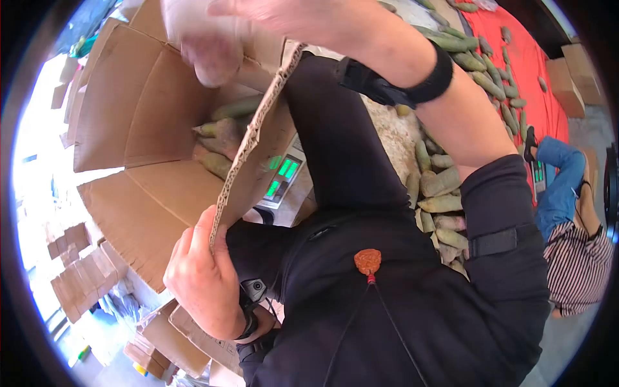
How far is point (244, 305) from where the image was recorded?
224 millimetres

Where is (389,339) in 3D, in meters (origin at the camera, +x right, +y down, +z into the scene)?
(0.060, 0.127, 0.130)

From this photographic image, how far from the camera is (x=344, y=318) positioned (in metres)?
0.17

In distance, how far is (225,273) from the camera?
0.16 meters

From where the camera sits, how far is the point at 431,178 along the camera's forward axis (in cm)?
62.7

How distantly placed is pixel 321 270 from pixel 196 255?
0.611 ft

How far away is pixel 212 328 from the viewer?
0.14 meters

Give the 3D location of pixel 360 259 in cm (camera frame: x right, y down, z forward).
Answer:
(5.2, 8.3, 23.8)

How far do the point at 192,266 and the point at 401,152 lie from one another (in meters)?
0.74

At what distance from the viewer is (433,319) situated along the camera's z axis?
126 mm

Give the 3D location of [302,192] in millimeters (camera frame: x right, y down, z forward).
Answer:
(-62, -2, 720)

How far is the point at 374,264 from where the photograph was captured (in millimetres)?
227

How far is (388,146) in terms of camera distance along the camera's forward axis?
0.70m

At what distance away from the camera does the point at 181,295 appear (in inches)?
5.32
